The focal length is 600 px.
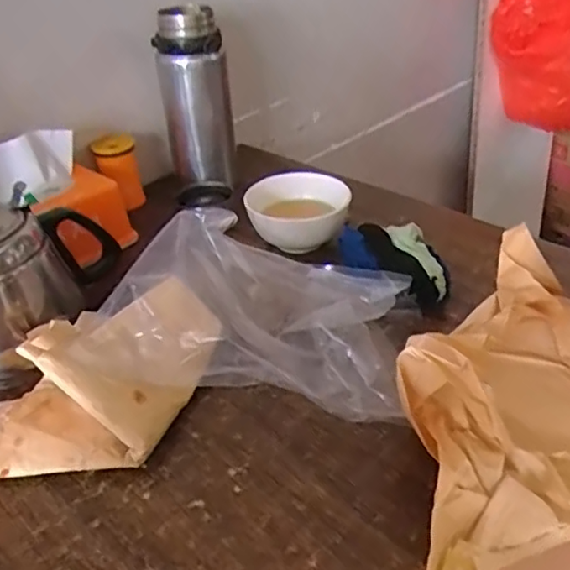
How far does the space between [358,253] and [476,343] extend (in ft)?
0.68

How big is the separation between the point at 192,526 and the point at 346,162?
0.84 metres

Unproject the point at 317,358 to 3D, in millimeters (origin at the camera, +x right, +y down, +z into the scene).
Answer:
(24, 54, 440)

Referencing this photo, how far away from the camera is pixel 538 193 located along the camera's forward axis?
1660mm

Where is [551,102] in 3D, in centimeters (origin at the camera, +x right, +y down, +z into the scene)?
(54.5, -37.3, 122.9)

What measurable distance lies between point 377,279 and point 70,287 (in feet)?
0.89

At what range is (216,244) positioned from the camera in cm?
47.8

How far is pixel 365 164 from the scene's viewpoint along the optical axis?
45.59 inches

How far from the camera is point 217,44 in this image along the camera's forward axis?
2.199 feet

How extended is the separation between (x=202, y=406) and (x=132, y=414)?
61 mm

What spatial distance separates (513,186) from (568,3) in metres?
0.52

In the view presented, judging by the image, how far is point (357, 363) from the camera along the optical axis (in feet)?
1.32

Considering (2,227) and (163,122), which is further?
(163,122)

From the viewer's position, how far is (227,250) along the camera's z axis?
19.09 inches

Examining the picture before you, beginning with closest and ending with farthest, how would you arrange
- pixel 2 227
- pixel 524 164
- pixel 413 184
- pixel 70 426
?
pixel 70 426 → pixel 2 227 → pixel 413 184 → pixel 524 164

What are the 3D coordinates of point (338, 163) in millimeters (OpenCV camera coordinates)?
(98, -221, 1090)

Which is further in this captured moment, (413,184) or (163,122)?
(413,184)

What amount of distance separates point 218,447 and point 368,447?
0.11 metres

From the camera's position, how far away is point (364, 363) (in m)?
0.40

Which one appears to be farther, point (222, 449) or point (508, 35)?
point (508, 35)

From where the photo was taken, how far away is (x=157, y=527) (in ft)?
1.25

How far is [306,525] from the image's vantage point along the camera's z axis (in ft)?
1.21

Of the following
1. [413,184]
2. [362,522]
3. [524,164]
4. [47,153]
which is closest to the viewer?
[362,522]
